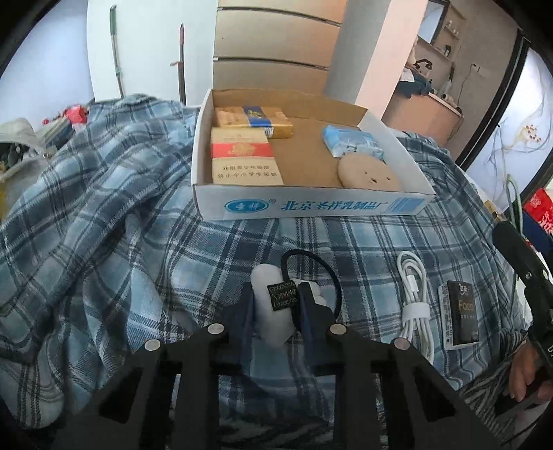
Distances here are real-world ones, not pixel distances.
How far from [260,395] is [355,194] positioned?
0.152 m

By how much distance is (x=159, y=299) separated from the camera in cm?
10.3

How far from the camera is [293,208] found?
161mm

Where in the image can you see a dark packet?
(460, 315)

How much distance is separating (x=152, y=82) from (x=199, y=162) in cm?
144.9

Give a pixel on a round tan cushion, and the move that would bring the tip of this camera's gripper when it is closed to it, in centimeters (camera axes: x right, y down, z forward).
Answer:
[366, 171], offset (9.8, -10.1, 7.7)

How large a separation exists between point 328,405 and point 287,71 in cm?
102.7

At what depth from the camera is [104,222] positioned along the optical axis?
11.2 centimetres

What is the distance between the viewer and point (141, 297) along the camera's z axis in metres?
0.099

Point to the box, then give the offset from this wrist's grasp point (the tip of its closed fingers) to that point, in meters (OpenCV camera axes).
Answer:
[311, 204], offset (0.027, -0.057, 0.029)

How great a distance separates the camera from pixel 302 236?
16.6 centimetres

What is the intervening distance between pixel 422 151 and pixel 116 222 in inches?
16.45

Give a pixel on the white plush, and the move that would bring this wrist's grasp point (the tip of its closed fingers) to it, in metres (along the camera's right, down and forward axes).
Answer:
[272, 314], offset (-0.001, 0.007, -0.027)

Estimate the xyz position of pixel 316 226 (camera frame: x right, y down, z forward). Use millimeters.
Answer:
(33, -6, 173)

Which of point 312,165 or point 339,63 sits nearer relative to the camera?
point 312,165

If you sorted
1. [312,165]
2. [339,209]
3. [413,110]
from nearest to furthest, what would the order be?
[339,209] → [312,165] → [413,110]

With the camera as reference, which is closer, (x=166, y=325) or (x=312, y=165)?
(x=166, y=325)

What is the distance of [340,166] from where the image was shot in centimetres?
20.6

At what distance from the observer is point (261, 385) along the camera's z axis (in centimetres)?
9.4

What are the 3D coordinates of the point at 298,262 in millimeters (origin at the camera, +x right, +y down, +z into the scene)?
(16, 21, 152)

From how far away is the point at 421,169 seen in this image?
0.269 metres

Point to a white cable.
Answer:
(413, 301)

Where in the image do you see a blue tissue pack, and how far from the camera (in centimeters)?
[349,142], 22.1 centimeters
